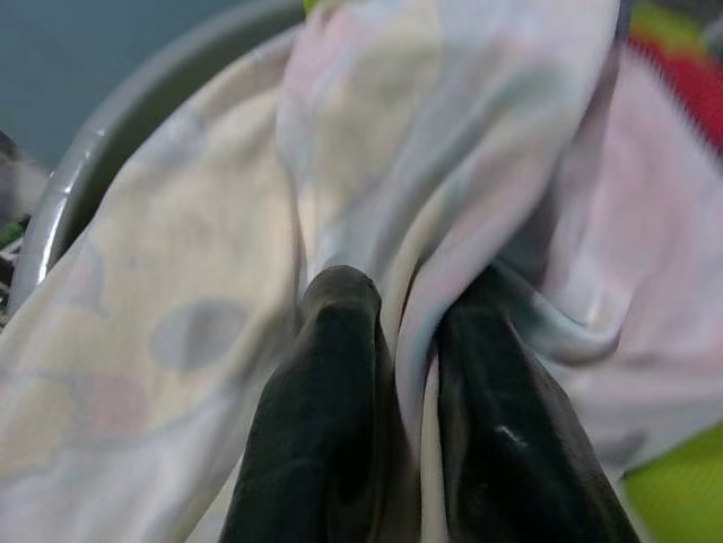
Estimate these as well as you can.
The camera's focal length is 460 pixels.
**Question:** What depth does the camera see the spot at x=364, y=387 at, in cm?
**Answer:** about 6.2 centimetres

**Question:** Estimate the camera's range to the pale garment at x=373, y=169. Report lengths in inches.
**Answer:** about 4.3 inches

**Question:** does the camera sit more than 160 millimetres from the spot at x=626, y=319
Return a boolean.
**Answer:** false

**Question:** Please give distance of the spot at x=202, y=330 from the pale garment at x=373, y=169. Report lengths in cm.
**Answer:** about 5.6 centimetres

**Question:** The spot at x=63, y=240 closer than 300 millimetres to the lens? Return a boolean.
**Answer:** true

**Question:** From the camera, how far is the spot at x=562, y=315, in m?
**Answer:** about 0.092 metres

